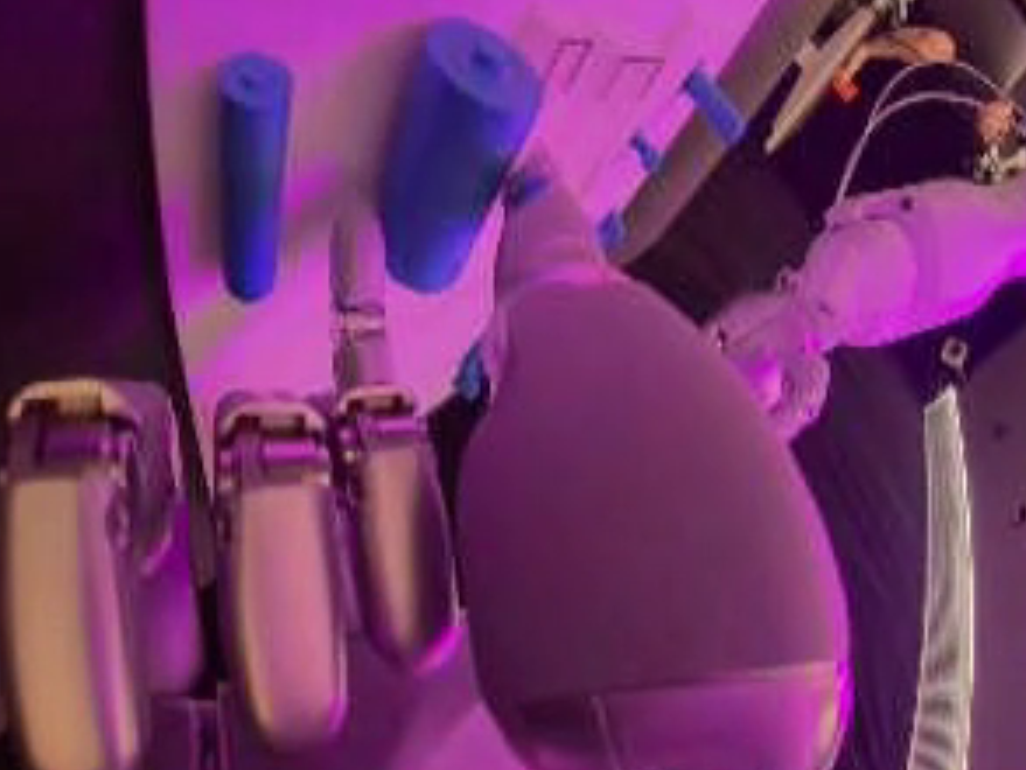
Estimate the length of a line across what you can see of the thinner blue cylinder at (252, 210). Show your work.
True size ≈ 4.8 cm
Opposite edges: (252, 54), (252, 299)
Size in pixels = 299 − 54 = 245 px
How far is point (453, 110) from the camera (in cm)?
10.5
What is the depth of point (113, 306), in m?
0.101
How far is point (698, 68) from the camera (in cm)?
23.8
